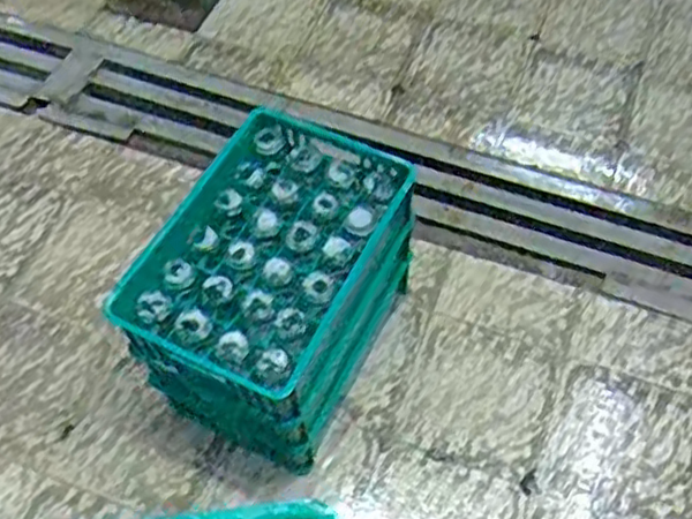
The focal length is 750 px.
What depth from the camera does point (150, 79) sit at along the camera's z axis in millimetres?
2158

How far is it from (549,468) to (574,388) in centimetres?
18.8

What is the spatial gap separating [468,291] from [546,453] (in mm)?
411

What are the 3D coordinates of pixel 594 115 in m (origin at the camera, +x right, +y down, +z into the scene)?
(0.620, -0.359, 1.837)

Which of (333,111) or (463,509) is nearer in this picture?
(463,509)

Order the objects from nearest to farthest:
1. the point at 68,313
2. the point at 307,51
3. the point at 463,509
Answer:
the point at 463,509 < the point at 68,313 < the point at 307,51

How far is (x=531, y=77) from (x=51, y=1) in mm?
1395

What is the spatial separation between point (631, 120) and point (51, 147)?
148.6 centimetres

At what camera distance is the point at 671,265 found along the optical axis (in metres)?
1.771

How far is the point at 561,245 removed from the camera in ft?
5.915

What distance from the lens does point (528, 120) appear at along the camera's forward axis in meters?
1.928

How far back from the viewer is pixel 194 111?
2109mm

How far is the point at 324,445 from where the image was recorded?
1451 mm

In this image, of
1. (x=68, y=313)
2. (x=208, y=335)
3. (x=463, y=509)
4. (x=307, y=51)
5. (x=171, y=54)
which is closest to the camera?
(x=208, y=335)

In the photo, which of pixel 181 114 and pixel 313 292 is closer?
pixel 313 292

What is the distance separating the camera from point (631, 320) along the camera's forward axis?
1.648 metres

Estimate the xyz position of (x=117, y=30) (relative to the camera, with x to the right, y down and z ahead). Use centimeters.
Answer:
(-64.9, -65.1, 216.7)

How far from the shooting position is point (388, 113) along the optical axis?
6.235ft

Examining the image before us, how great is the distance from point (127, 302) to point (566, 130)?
121.0 cm

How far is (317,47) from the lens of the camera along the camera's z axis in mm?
1882

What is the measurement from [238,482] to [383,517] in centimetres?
29.1

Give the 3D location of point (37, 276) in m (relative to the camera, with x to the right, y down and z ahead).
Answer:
(-0.697, 0.038, 1.735)
